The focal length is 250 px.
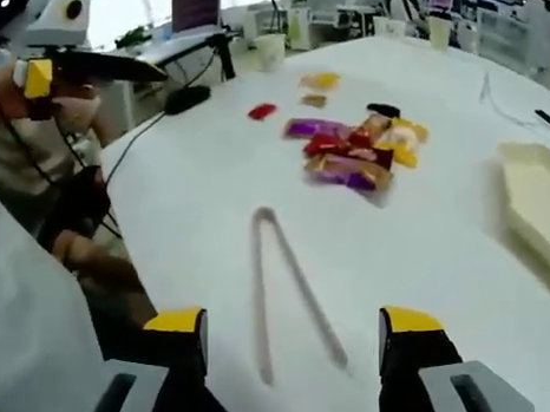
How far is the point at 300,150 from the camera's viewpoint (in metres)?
0.287

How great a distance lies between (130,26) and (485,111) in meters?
4.299

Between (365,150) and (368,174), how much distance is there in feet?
0.154

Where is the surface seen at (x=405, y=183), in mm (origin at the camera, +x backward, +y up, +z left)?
(-226, 22, -130)

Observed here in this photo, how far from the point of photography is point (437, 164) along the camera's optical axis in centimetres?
23.7

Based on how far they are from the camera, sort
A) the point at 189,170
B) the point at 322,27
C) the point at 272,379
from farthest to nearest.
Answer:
the point at 322,27
the point at 189,170
the point at 272,379

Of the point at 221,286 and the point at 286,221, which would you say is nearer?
the point at 221,286

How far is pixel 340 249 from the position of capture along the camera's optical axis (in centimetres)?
19.1

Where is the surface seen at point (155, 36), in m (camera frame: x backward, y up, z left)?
(-1.806, 1.613, 1.201)

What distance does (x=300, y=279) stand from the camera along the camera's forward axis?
0.180m

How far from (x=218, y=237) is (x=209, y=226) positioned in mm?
18

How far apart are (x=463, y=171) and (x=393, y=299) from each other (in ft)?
0.588

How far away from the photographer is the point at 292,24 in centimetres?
294.5

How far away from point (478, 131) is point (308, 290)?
339 millimetres

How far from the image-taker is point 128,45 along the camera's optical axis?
1.716 meters

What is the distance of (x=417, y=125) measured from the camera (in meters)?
0.273

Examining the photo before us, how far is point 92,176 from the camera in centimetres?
68.7

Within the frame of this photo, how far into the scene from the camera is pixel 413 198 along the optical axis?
21.2 cm

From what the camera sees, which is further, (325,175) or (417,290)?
(325,175)

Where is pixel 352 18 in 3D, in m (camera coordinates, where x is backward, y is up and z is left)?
(-2.684, 2.656, -1.046)

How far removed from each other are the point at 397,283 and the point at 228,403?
145mm

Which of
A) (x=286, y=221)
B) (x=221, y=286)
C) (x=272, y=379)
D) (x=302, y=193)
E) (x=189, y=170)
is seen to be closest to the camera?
(x=272, y=379)

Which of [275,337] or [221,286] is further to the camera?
[221,286]
